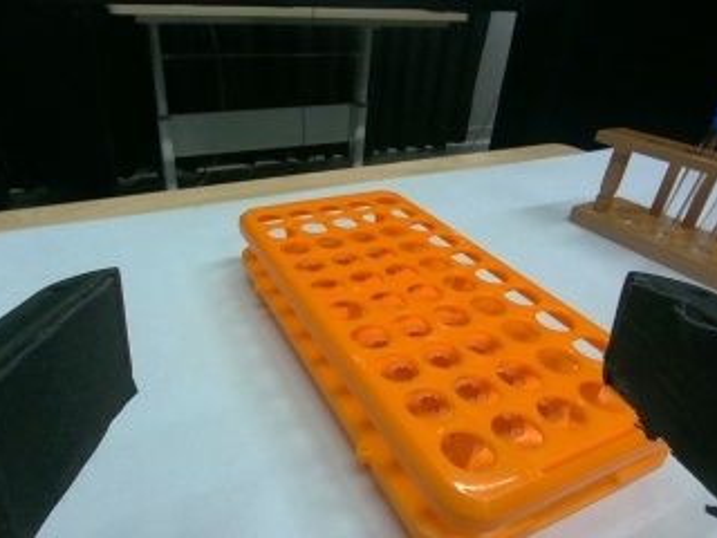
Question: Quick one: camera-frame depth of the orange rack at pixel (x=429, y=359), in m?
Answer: Maybe 0.220 m.

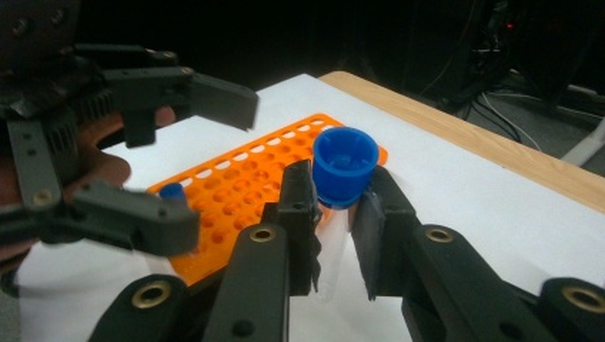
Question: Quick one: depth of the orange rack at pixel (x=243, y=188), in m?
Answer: Maybe 0.318 m.

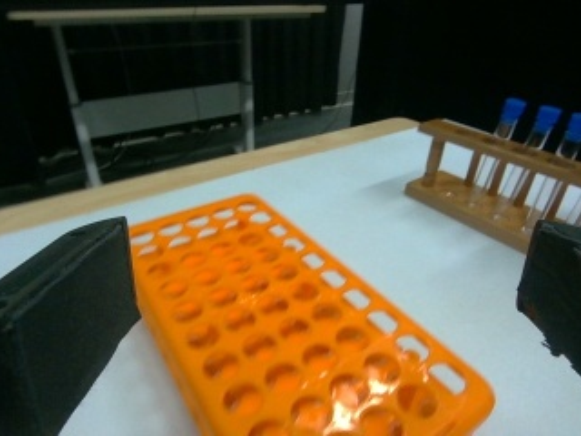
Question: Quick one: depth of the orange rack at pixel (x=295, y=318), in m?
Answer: Maybe 0.226 m.

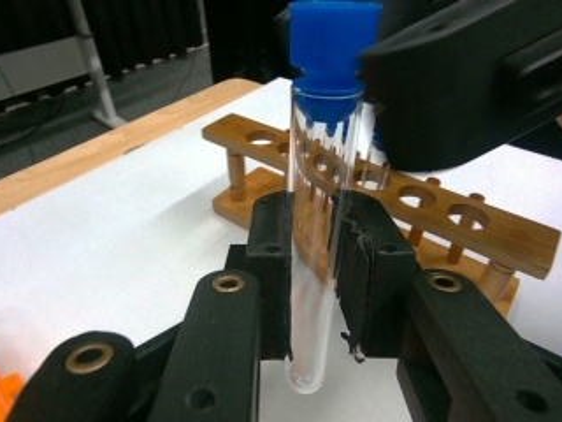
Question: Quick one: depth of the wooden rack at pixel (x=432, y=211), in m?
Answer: Maybe 0.218 m.

